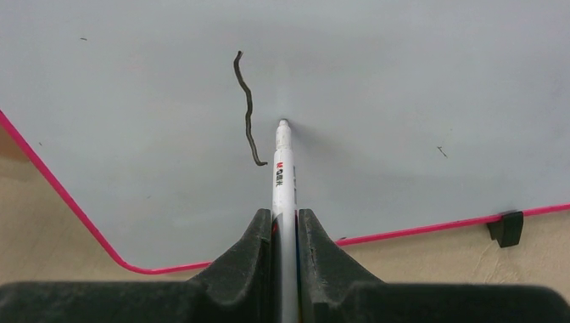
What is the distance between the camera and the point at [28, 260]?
33.5 cm
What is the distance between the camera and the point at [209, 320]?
3.2 cm
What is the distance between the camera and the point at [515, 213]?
24.4 cm
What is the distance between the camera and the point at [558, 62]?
18.3 cm
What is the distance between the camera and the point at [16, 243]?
34.1 cm
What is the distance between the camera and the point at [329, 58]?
18.0 cm
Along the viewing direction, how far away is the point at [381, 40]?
17.6 cm
